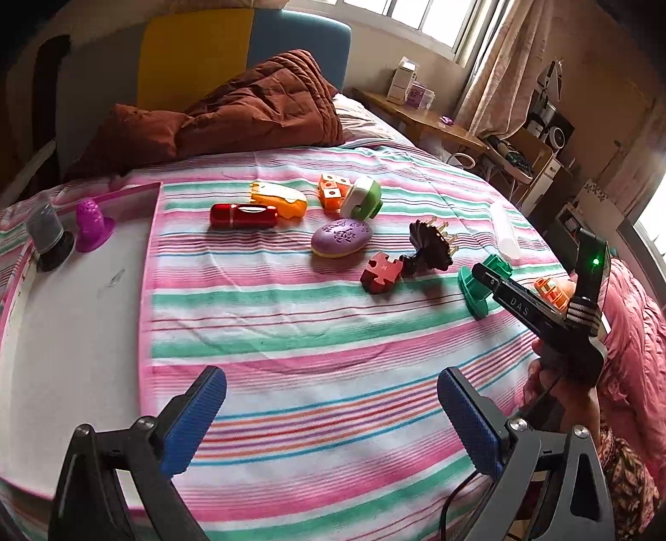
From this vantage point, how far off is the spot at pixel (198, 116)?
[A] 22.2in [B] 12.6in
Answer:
[B]
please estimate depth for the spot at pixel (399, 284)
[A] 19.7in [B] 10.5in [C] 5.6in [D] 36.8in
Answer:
[B]
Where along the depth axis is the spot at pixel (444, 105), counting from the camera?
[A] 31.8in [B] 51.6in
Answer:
[B]
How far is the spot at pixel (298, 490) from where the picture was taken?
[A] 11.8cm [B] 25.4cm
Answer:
[A]
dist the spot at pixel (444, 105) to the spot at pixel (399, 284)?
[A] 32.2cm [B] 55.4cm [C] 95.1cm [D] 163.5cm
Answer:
[D]
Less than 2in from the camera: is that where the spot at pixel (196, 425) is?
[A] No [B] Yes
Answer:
[A]
